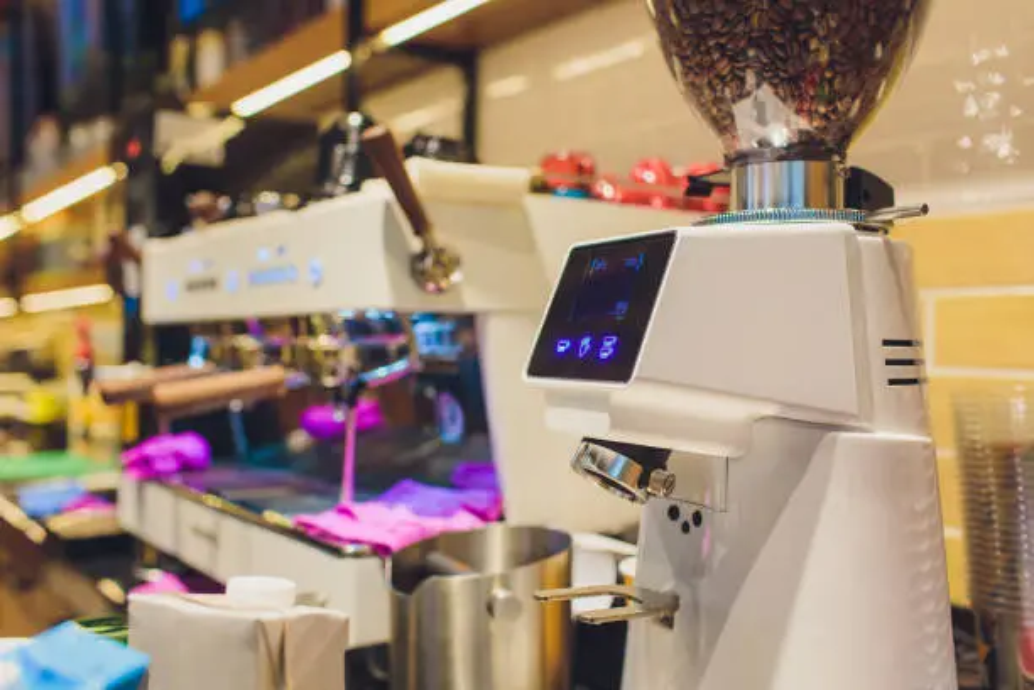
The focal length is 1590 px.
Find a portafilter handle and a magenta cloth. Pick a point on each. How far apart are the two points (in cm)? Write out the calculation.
Portafilter handle: pixel (397, 178), depth ≈ 162.9 cm
Magenta cloth: pixel (380, 525), depth ≈ 177.9 cm
Gap in the image plane ≈ 37.3 cm
Depth gap = 177.9 - 162.9 = 15.0 cm
Distance = √(gap in the image plane² + depth gap²) = √(37.3² + 15.0²) = 40.2 cm
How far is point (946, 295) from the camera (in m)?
1.822
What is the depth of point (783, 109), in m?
1.371
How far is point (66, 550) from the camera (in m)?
2.413
